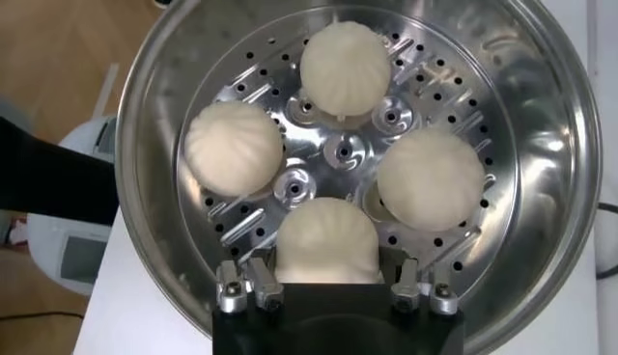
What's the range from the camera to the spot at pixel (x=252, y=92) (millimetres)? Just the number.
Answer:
282
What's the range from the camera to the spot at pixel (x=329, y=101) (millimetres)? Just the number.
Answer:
248
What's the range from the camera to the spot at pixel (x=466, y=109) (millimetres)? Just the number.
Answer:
263
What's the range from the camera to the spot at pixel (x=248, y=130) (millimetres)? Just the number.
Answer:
225
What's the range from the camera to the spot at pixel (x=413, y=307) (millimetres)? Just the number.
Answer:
140
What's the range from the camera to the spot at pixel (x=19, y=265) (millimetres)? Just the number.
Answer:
1162
